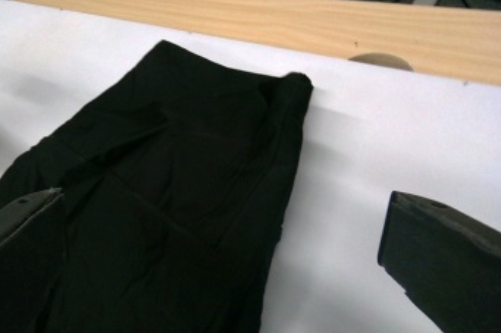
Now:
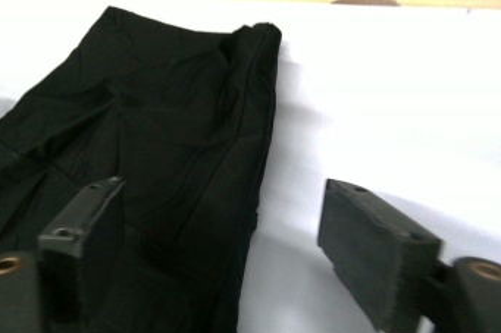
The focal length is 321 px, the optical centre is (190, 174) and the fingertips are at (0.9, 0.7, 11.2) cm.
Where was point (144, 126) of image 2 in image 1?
[194, 147]
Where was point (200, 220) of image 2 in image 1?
[240, 227]
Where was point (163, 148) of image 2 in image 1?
[209, 167]
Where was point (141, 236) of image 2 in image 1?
[192, 236]
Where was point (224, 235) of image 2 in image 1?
[257, 242]
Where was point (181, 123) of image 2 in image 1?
[225, 148]
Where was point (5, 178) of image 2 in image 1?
[69, 177]
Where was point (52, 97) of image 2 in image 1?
[109, 112]
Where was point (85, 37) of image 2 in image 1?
[140, 63]
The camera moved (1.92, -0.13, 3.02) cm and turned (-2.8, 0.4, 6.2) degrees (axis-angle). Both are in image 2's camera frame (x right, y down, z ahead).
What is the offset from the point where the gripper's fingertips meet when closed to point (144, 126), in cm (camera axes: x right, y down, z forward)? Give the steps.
Match in image 1: (194, 147)
Lens distortion: small
Without the rotation = (194, 147) rotated by (2.8, -0.4, -6.2) degrees = (188, 131)
Parallax in x = 188 - 144 = 44 px
Pixels from centre = 188 - 190 = -2 px
Depth = (focal length * move right - pixels from centre * move ahead) / parallax = (321 * 1.92 - (-2) * 3.02) / 44 = (616.32 - (-6.04)) / 44 = 622.36 / 44 = 14.1 cm
Right of the camera = (x - centre x) * depth / focal length = (144 - 190) * 14.1 / 321 = -2.0 cm
Down from the camera = (y - centre y) * depth / focal length = (126 - 174) * 14.1 / 321 = -2.1 cm
Offset = (right, down, depth) - fingertips = (-2.0, -2.1, 14.1) - (0.9, 0.7, 11.2) = (-2.9, -2.8, 2.9) cm
Would closing now pinch that exact spot? no
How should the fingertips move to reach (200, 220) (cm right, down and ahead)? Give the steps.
Match in image 1: (240, 227)
Lens distortion: small
Without the rotation = (240, 227) rotated by (2.8, -0.4, -6.2) degrees = (242, 205)
Parallax in x = 242 - 200 = 42 px
Pixels from centre = 242 - 190 = 52 px
Depth = (focal length * move right - pixels from centre * move ahead) / parallax = (321 * 1.92 - 52 * 3.02) / 42 = (616.32 - 157.04) / 42 = 459.28 / 42 = 10.9 cm
Right of the camera = (x - centre x) * depth / focal length = (200 - 190) * 10.9 / 321 = 0.3 cm
Down from the camera = (y - centre y) * depth / focal length = (220 - 174) * 10.9 / 321 = 1.6 cm
Offset = (right, down, depth) - fingertips = (0.3, 1.6, 10.9) - (0.9, 0.7, 11.2) = (-0.6, 0.9, -0.3) cm
Would closing now pinch that exact spot? yes
